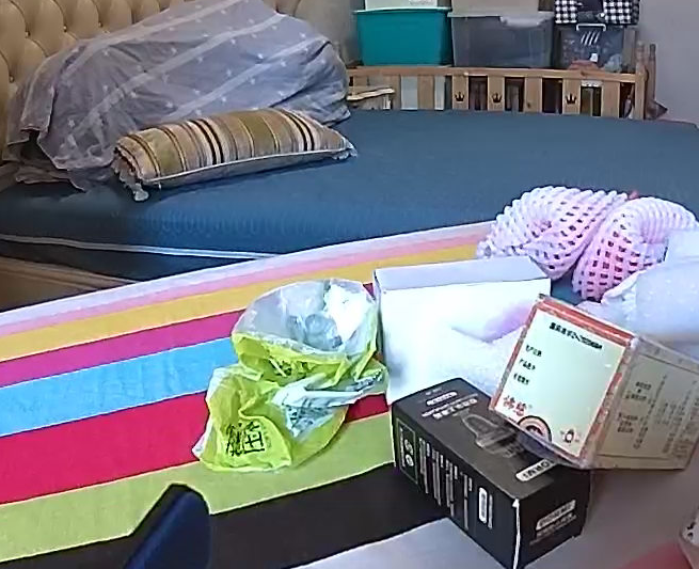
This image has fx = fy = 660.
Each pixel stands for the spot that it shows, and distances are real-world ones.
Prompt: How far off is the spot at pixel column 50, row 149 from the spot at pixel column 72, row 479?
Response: It comes to 5.2 ft.

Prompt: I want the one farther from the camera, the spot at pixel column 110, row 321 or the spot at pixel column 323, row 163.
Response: The spot at pixel column 323, row 163.

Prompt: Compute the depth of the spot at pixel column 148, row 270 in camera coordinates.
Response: Roughly 4.8 ft from the viewpoint.

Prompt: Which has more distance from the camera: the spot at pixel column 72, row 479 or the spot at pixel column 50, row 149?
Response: I think the spot at pixel column 50, row 149.

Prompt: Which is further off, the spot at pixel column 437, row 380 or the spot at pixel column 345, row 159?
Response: The spot at pixel column 345, row 159 is the more distant one.

